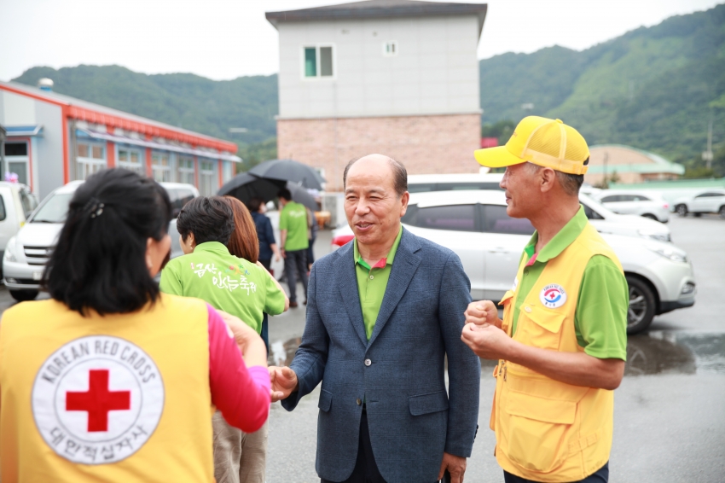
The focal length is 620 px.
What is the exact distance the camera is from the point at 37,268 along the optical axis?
10750 mm

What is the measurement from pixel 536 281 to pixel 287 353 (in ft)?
18.7

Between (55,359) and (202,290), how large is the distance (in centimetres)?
176

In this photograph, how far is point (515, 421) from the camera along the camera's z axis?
2.10 m

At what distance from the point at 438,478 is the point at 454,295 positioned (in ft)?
2.30

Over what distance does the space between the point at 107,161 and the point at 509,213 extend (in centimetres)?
2809

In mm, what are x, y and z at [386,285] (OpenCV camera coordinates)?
(95, 172, 2436)

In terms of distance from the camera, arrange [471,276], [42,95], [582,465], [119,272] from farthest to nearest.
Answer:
[42,95] → [471,276] → [582,465] → [119,272]

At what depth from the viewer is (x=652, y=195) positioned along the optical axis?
32.2 metres

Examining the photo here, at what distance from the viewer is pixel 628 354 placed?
289 inches

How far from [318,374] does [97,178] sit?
1.32m

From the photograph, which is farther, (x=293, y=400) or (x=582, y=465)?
(x=293, y=400)

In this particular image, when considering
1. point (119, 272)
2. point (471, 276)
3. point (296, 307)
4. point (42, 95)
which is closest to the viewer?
point (119, 272)

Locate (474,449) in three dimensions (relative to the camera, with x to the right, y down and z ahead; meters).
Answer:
(0.88, 1.63, 4.87)

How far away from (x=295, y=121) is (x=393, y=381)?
93.1 ft

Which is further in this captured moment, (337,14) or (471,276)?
(337,14)

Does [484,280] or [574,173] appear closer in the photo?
[574,173]

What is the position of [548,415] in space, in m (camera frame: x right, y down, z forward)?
(0.60, 0.56, 2.02)

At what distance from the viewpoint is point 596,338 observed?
1.95 meters

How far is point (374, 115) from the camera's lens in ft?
97.7

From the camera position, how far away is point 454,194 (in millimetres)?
8953

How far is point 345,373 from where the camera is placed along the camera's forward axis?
2.41 meters

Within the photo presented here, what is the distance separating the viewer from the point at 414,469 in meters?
2.33
